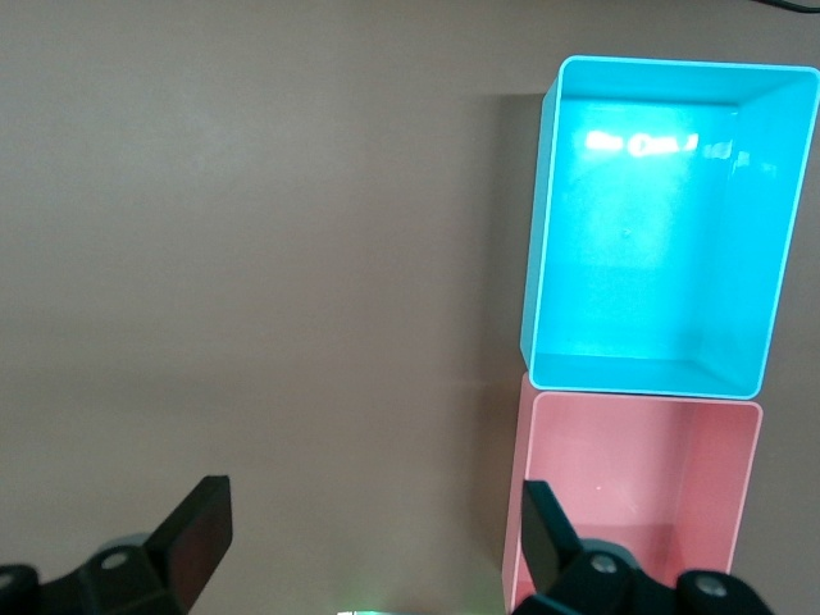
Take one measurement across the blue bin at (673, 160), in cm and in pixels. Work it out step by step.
True size ≈ 32.5 cm
Opposite edges: (653, 392), (684, 62)
Size in the image = √((684 − 653)² + (392 − 62)²) = 331 px
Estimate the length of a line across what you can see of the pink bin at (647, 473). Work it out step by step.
True size ≈ 24.8 cm
Opposite edges: (512, 492), (739, 519)
Size in the image = √((739 − 512)² + (519 − 492)²) = 229 px
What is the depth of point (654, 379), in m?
0.54
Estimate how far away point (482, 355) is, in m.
0.61
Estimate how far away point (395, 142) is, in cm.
55.8
